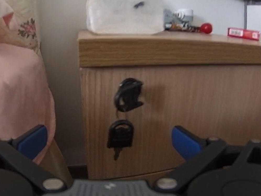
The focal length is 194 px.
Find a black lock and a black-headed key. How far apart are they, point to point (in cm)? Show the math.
Black lock: at (129, 94), depth ≈ 17.2 cm
Black-headed key: at (120, 138), depth ≈ 18.0 cm
Gap in the image plane ≈ 4.4 cm
Depth gap = 18.0 - 17.2 = 0.8 cm
Distance = √(gap in the image plane² + depth gap²) = √(4.4² + 0.8²) = 4.5 cm
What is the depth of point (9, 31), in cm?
43.2
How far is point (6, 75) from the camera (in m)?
0.240
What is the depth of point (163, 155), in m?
0.227
